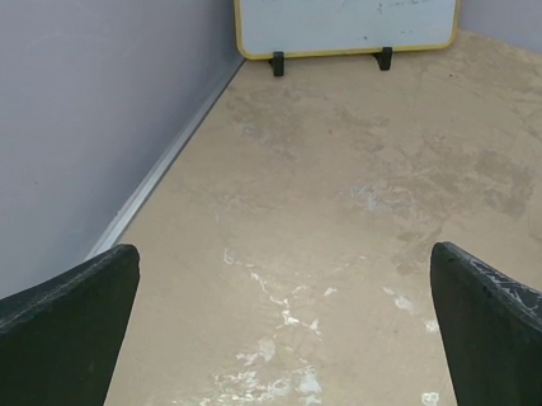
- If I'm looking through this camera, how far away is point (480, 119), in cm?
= 61.1
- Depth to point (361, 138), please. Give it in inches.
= 23.3
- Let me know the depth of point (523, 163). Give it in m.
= 0.578
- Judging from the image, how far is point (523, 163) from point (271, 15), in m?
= 0.360
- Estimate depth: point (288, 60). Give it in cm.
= 65.6
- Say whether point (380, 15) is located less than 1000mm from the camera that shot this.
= yep
